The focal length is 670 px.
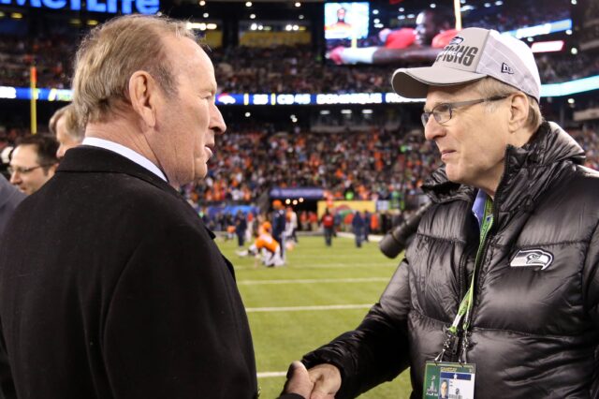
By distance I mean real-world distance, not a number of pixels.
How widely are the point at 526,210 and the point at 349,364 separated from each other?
834 mm

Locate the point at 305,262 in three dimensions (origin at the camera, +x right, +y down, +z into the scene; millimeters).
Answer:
(172, 1791, 18891)

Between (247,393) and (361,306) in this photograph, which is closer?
(247,393)

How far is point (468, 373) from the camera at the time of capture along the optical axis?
212cm

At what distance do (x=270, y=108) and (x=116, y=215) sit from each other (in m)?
48.7

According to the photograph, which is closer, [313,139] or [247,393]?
[247,393]

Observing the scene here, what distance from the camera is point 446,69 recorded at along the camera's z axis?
7.65ft

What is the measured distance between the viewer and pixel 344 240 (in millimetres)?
30078

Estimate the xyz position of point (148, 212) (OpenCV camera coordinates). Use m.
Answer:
(-0.32, 0.03, 1.41)

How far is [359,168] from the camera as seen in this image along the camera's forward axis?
44938 mm

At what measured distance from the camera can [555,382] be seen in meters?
2.00

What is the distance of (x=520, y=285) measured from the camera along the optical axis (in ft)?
6.81

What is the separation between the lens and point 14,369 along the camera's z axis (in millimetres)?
1634

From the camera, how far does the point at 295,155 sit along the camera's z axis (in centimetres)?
4641

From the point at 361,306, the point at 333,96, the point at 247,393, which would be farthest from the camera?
the point at 333,96

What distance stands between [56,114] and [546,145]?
400 cm

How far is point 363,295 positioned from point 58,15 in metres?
43.2

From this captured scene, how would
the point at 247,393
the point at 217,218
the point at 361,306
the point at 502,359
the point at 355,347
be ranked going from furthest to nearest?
1. the point at 217,218
2. the point at 361,306
3. the point at 355,347
4. the point at 502,359
5. the point at 247,393

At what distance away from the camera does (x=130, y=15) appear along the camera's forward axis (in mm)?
1866

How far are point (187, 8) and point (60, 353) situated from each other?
50.4m

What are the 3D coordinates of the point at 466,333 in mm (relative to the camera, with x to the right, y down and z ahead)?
(544, 437, 2170)

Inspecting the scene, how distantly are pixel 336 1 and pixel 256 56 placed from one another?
7.74m
